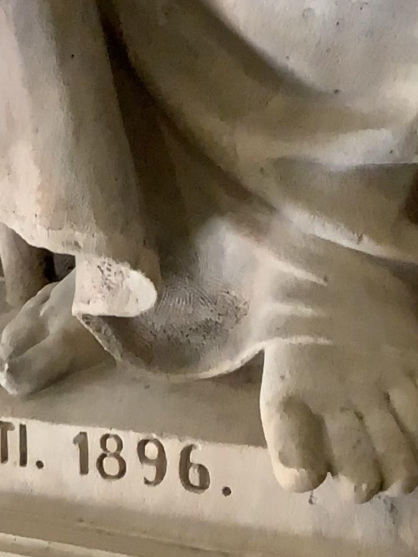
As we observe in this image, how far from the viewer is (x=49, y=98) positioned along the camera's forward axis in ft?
3.31

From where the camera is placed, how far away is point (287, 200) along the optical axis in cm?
111

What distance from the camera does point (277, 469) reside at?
102 centimetres

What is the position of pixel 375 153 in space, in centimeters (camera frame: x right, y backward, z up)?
(17, -108, 13)

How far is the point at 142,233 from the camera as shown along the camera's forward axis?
109cm

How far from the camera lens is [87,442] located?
118 cm

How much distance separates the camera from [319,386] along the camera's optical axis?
41.2 inches

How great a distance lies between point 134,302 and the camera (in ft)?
3.66

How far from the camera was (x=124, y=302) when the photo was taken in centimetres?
112

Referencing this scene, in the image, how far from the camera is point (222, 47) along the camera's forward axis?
113 centimetres
